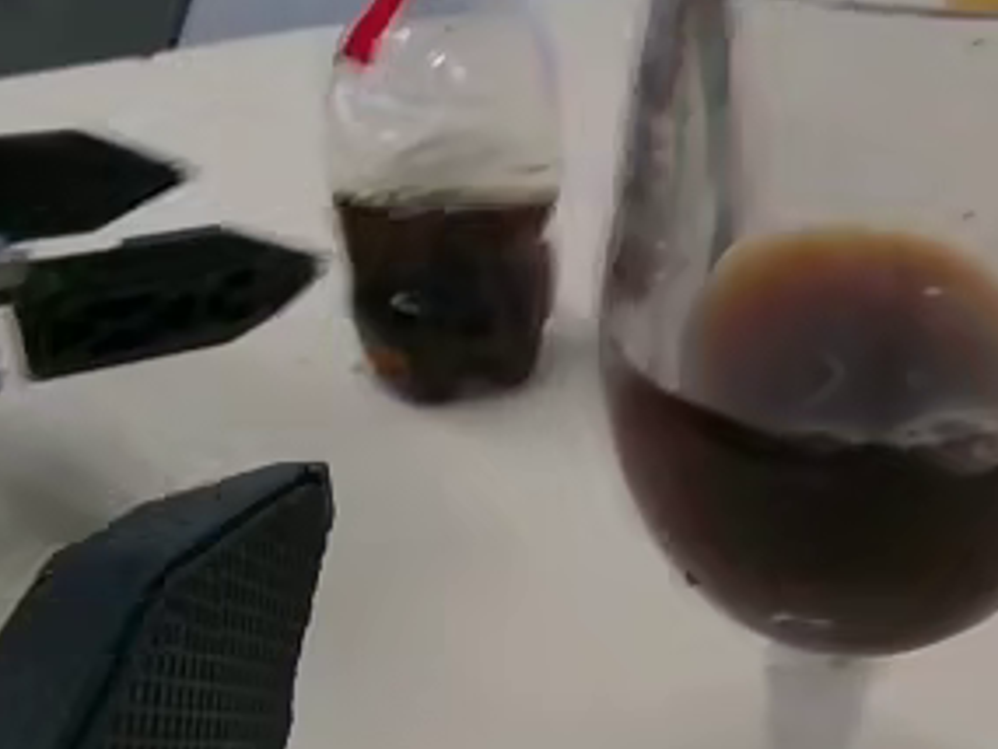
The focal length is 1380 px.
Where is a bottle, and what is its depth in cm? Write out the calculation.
Position in the image: (439, 103)
Edge pixels: (330, 133), (558, 133)
Size in the image = 558 - 330 = 228 px
Physical size ≈ 6.2 cm
Distance = focal length × physical size / size in the image = 1380 × 6.2 / 228 = 37.5 cm
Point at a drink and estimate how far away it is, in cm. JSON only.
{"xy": [852, 477], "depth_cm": 15.7}
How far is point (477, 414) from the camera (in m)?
0.40
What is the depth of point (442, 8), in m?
0.35
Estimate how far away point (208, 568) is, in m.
0.08
